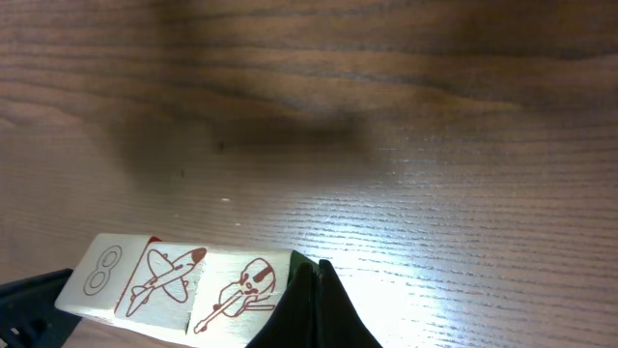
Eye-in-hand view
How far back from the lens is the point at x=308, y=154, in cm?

About 18.3cm from the camera.

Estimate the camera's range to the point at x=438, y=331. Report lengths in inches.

Roughly 6.6in.

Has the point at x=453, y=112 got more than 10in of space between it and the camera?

nope

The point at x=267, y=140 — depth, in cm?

It's 19.1cm away.

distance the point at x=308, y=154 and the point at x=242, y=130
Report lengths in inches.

Somewhere around 1.8in.

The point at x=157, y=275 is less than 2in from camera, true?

nope

